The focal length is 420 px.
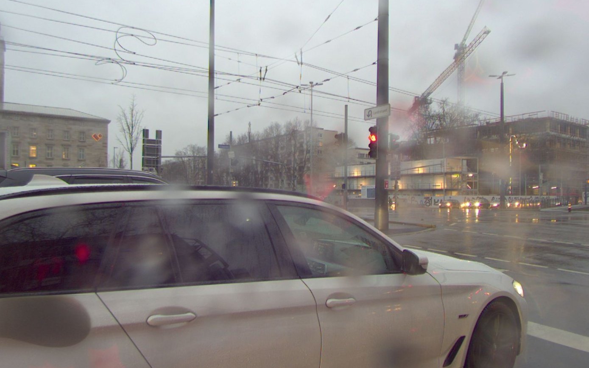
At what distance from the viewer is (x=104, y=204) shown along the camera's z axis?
1939mm

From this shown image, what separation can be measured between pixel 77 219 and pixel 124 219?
212 mm

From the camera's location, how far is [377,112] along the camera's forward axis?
15028mm

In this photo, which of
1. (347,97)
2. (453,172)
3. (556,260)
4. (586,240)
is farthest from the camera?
(453,172)

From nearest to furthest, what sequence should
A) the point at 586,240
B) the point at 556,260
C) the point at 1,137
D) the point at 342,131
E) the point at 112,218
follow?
the point at 112,218
the point at 556,260
the point at 586,240
the point at 342,131
the point at 1,137

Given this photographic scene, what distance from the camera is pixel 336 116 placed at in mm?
15427

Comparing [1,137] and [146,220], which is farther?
[1,137]

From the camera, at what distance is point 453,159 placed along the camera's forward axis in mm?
79461

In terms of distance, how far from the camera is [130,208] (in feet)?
6.43

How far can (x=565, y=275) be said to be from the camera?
7629 millimetres

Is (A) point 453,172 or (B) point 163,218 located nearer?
(B) point 163,218

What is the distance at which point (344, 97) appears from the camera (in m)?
15.2

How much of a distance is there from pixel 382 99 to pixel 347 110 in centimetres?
131

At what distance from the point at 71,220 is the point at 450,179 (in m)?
82.4

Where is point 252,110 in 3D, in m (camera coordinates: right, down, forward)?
(-2.37, -3.97, 23.22)

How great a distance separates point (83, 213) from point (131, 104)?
21.2 metres

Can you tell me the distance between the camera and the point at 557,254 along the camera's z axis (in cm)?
1009

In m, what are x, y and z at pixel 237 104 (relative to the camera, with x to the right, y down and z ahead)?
(-3.20, -4.28, 23.05)

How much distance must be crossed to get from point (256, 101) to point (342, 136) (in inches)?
253

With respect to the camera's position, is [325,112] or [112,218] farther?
[325,112]

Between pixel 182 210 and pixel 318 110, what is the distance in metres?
13.5

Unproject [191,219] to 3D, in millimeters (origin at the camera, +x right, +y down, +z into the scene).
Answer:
(-542, 182, 2159)

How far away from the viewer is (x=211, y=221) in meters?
2.24
